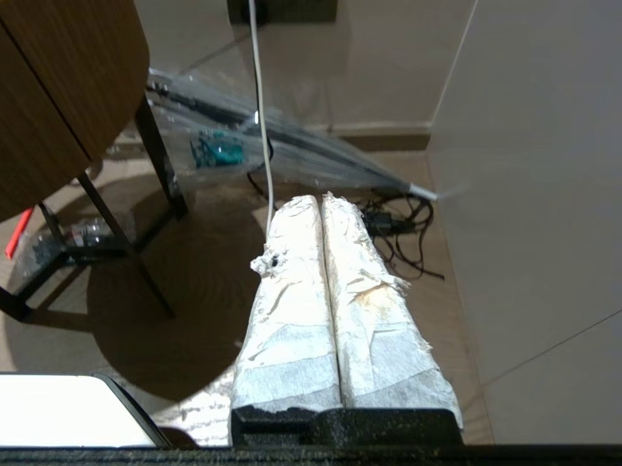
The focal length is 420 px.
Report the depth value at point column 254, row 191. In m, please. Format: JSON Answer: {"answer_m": 0.889}
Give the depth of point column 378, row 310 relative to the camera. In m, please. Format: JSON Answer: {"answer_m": 0.083}
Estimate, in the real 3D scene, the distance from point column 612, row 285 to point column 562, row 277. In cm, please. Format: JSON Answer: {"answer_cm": 7.4}
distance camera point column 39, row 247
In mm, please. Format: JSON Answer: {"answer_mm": 799}
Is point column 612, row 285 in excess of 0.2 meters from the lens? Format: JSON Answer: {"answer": true}
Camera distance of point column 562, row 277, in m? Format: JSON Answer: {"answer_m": 0.480}
